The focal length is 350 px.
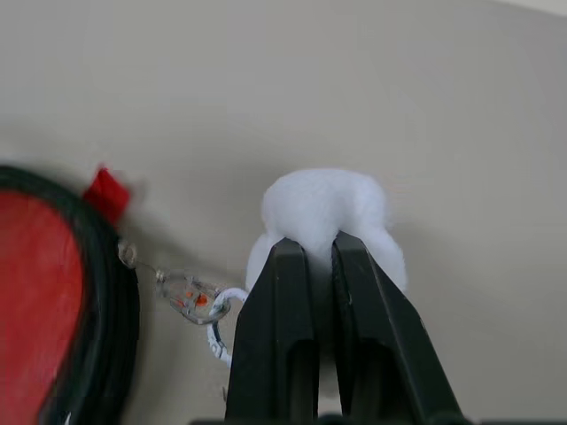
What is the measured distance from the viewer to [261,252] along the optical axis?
0.362ft

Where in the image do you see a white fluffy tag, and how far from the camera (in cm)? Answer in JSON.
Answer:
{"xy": [327, 209], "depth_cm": 8.8}

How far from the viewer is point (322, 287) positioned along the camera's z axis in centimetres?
7.9

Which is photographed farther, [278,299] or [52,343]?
[52,343]

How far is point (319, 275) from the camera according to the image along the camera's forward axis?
3.13 inches

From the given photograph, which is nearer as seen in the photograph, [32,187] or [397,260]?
[397,260]

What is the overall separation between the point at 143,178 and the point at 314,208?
13.1 centimetres

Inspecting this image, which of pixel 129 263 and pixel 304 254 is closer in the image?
pixel 304 254

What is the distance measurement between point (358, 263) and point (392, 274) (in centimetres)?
2.7

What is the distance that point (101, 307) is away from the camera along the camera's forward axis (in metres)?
0.143

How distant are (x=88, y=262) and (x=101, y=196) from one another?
42 mm

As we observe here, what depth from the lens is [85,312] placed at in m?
0.143

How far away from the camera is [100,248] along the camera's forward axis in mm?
160

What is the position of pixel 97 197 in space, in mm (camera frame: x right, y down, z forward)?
(-94, -7, 180)

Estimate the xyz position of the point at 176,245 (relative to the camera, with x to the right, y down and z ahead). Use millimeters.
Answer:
(-50, 16, 171)

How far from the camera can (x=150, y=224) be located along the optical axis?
0.176 m

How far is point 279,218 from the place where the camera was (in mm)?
91

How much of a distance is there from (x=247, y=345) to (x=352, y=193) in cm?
5.3
